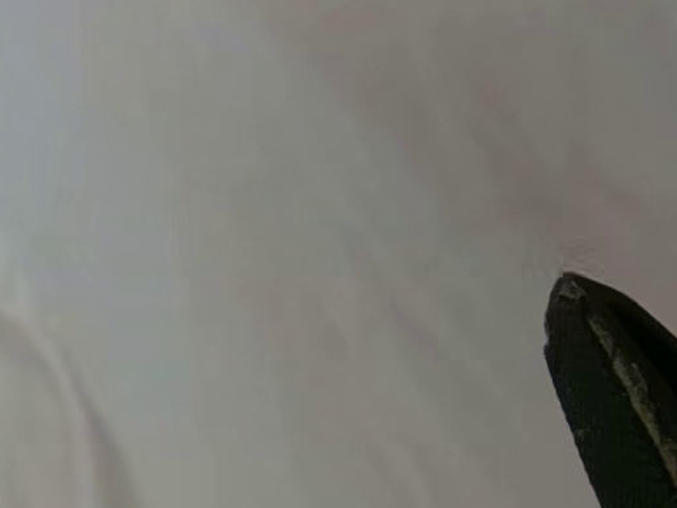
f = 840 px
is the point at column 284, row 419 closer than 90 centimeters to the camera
Yes
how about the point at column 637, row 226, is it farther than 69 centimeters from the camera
No
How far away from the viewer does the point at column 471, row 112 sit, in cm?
39.0 centimeters
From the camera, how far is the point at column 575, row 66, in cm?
38.5 centimeters
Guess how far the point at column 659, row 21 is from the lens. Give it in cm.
37.9 centimeters
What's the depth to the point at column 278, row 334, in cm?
38.3 centimeters
